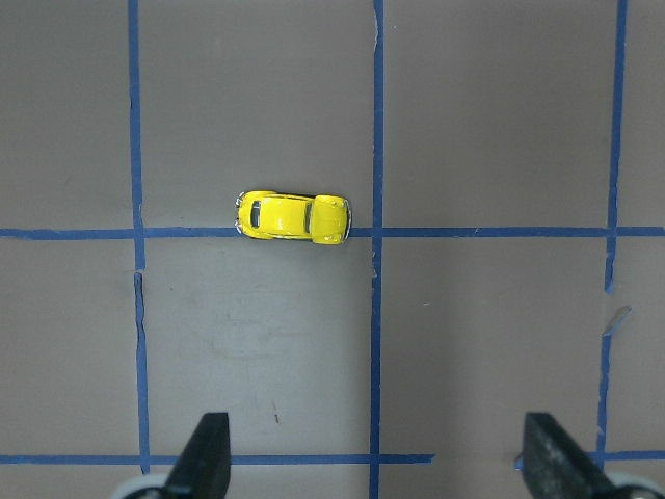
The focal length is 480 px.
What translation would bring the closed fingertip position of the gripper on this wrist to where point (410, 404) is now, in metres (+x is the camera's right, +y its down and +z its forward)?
(0.067, 0.104, 0.346)

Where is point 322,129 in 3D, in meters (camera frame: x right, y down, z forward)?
(-0.013, -0.122, 0.483)

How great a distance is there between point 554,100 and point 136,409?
531mm

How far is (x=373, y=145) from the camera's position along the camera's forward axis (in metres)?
0.485

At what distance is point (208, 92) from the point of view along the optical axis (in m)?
0.478

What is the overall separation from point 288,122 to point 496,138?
0.210m

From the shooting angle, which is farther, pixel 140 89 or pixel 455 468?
pixel 455 468

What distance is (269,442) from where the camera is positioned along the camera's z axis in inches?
19.94

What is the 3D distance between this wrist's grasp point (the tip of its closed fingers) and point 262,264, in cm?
34.7

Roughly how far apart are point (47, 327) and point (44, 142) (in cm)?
18.7

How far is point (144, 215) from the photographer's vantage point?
0.486 meters

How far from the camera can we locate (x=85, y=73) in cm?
47.4

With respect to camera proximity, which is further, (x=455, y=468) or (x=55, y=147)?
(x=455, y=468)

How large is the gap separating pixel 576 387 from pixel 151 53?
0.552 meters

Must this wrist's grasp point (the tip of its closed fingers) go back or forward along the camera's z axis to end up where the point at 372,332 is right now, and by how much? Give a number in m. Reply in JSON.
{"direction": "forward", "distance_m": 0.339}

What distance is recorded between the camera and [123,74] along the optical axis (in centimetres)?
47.5

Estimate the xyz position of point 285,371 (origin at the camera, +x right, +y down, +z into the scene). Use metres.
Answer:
(-0.052, 0.125, 0.501)

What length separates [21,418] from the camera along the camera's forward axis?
1.638 feet

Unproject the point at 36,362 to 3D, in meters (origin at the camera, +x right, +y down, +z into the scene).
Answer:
(-0.307, 0.114, 0.495)

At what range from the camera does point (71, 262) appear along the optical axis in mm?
488

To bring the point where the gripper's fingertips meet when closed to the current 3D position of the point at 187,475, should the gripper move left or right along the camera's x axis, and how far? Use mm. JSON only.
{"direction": "left", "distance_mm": 47}

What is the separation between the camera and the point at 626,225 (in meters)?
0.495

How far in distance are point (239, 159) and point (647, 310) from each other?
1.477 feet

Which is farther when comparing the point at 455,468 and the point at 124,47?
the point at 455,468

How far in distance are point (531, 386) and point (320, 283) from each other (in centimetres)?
24.7
